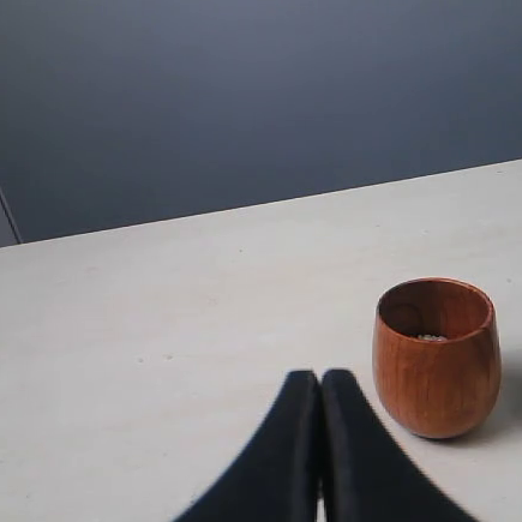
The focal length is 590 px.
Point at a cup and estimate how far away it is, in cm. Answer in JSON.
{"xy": [435, 358], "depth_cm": 31.7}
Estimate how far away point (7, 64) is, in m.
0.848
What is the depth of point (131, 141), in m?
0.916
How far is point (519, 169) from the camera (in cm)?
72.1
